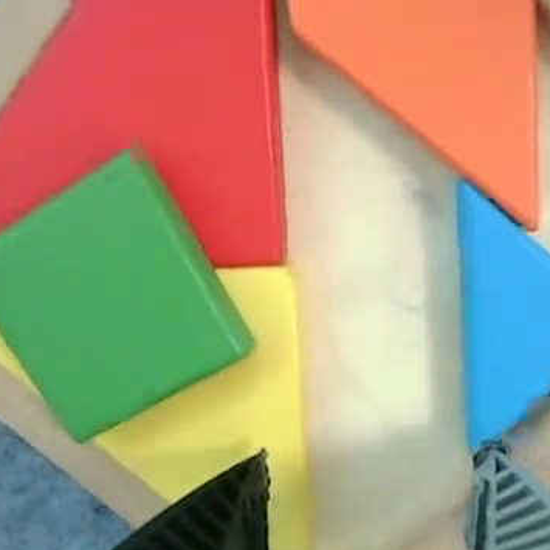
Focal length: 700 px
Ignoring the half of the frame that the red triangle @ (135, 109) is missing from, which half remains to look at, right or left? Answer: left
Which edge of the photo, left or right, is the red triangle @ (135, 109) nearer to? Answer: left
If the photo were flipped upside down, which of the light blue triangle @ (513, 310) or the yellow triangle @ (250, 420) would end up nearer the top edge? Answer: the yellow triangle
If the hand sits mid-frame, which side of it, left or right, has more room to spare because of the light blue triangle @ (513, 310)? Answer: left
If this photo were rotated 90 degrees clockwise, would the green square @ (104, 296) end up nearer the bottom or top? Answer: top
